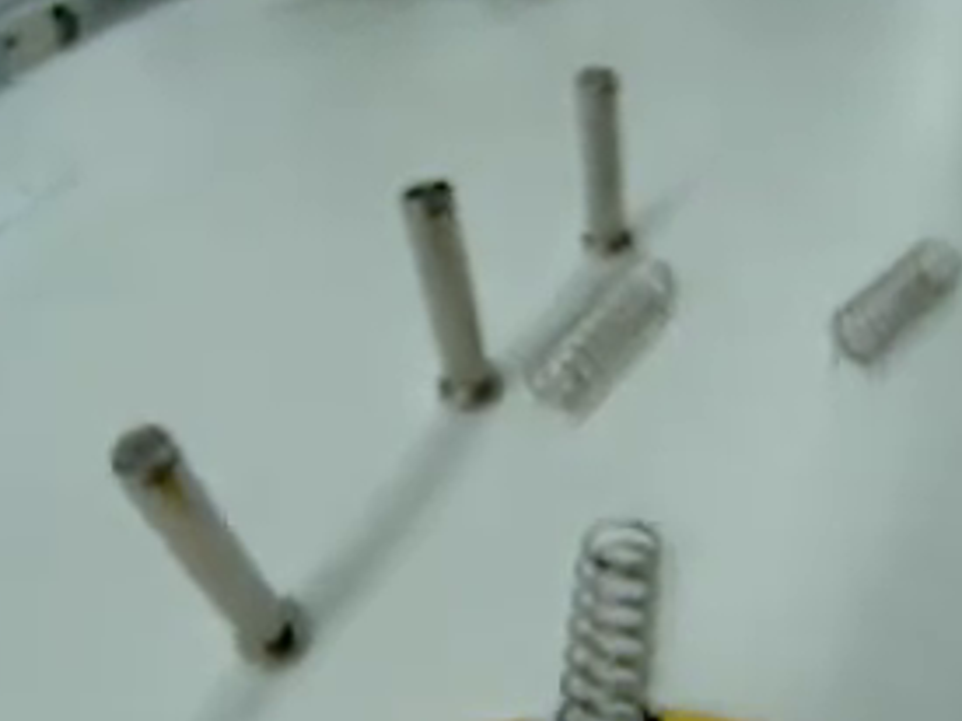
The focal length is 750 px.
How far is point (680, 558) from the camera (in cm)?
14.8
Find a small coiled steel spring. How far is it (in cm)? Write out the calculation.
Position in the image: (610, 624)
Edges: (563, 653), (650, 661)
Apparent size = √((650 − 563)² + (661 − 653)²) = 87 px
Actual size ≈ 1.6 cm
Depth = focal length × actual size ÷ apparent size = 750 × 1.6 ÷ 87 = 13.8 cm
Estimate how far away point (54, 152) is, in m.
0.411
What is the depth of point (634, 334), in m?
0.201
